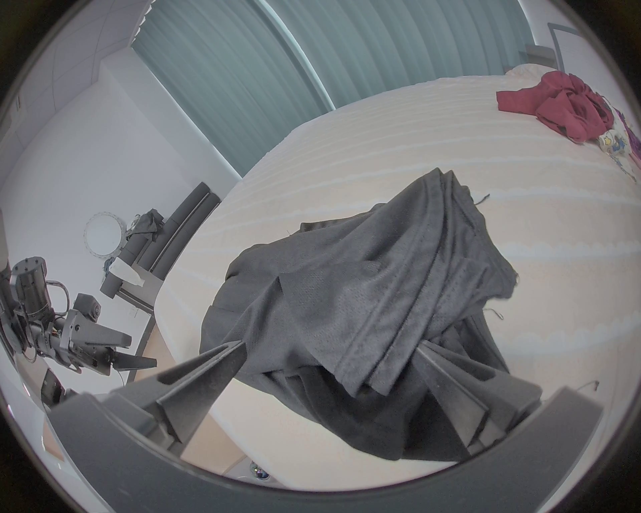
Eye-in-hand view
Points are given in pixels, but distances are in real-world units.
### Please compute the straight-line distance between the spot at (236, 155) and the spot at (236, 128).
394 millimeters

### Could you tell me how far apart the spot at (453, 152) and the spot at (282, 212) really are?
Looks like 309 millimeters.

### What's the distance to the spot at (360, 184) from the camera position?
Looks like 251 millimeters.

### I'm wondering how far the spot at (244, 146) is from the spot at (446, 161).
About 2214 millimeters apart.

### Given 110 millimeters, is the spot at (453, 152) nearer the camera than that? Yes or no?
no

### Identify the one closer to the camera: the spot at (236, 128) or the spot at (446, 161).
The spot at (446, 161) sits closer.

